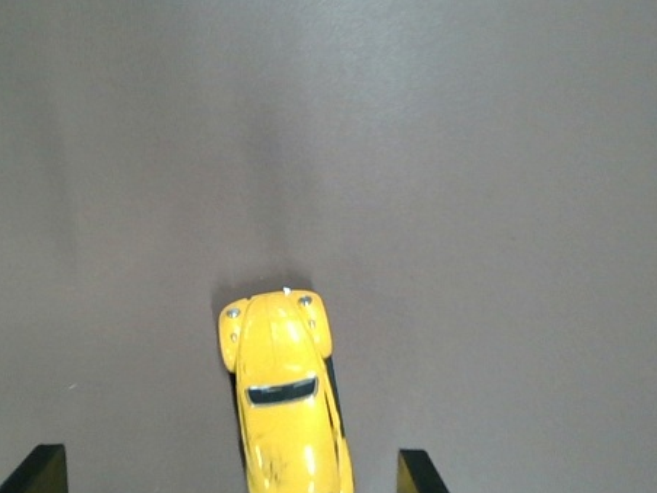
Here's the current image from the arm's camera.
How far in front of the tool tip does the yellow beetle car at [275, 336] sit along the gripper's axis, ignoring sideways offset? about 6.6 centimeters
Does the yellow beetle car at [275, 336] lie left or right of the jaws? right
